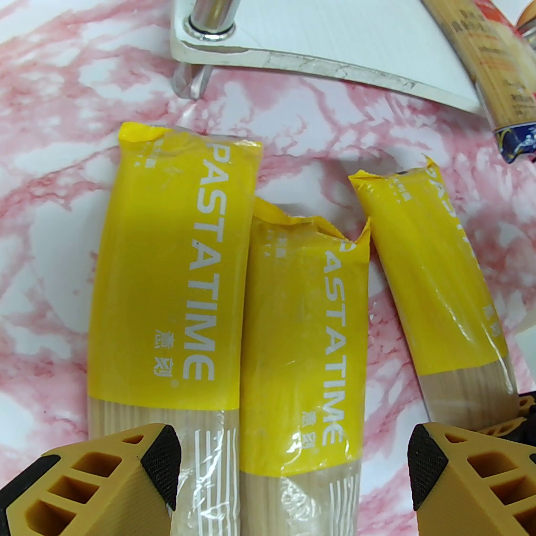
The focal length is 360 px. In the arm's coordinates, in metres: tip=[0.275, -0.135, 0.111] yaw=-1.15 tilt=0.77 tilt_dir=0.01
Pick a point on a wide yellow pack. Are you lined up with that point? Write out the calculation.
Wide yellow pack: pixel (451, 328)
Going straight down, the gripper lands at: (214, 396)
Error right in the image ~ 0.152 m
Error up in the image ~ 0.033 m
Image right, in the arm's axes = (cos(yaw), sin(yaw)) = (cos(-1.15), sin(-1.15)) = (0.408, -0.913)
Image up, in the arm's axes = (-sin(yaw), cos(yaw)) = (0.913, 0.408)
Move = error right * image right + error up * image up = 0.152 * (0.408, -0.913) + 0.033 * (0.913, 0.408) = (0.092, -0.125) m
New position = tip + move = (0.275, -0.135) + (0.092, -0.125) = (0.367, -0.260) m
Distance to move = sqrt(0.092**2 + (-0.125)**2) = 0.155 m
Lined up (within 0.02 m)? 0.155 >= 0.02, so no
